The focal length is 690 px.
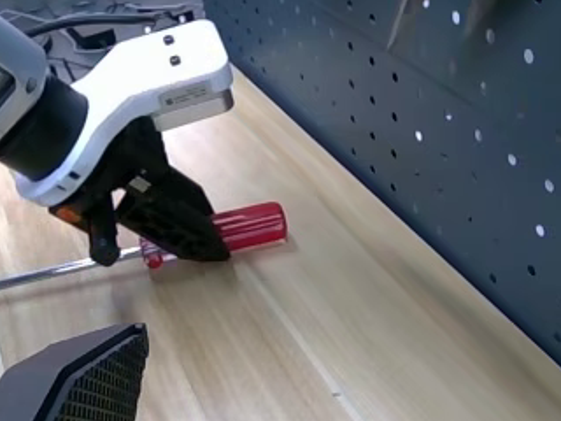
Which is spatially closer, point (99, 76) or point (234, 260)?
point (99, 76)

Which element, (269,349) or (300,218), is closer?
(269,349)

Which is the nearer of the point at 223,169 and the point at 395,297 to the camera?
the point at 395,297

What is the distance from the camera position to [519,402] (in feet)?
1.00

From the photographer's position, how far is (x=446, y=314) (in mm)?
355

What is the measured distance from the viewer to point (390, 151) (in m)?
0.42

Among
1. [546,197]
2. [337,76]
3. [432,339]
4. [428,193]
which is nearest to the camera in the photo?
[546,197]

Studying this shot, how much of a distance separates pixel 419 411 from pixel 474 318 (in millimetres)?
68

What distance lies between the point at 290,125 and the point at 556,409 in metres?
0.30

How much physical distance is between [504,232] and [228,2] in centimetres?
34.7

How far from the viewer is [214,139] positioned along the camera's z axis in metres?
0.53

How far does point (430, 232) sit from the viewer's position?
40.0cm

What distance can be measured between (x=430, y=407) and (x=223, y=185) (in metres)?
0.23

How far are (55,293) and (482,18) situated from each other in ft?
0.89

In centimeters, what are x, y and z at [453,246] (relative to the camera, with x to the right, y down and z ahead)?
(9.6, 2.0, 38.1)

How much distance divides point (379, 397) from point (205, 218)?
0.14 meters

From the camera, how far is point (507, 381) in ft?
1.03

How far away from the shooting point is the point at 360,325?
1.164ft

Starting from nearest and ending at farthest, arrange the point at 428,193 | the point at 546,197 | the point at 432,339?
the point at 546,197 → the point at 432,339 → the point at 428,193

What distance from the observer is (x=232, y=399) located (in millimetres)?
324

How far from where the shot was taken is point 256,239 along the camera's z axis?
0.41 meters

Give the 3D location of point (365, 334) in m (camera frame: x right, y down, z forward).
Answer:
(0.044, 0.064, 0.350)

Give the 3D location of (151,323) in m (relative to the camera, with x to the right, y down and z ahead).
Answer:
(-0.069, 0.061, 0.372)
